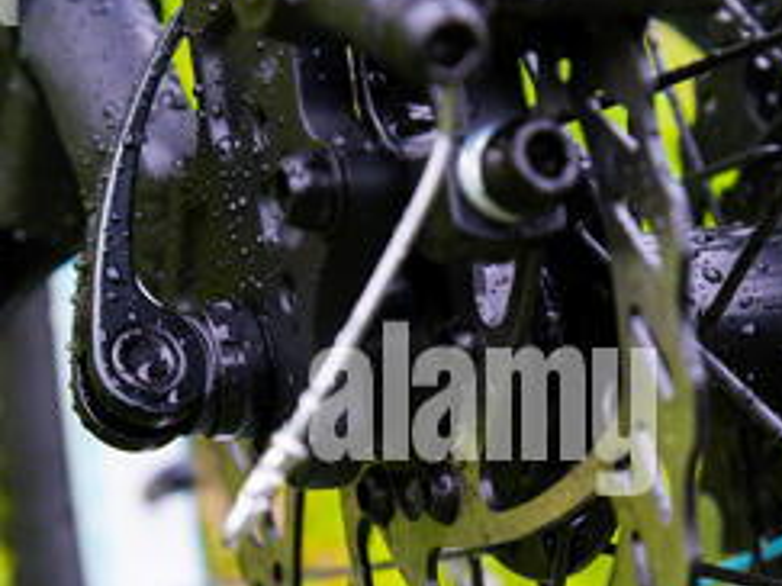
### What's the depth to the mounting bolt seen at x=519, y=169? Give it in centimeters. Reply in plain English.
45.4 centimetres, roughly.

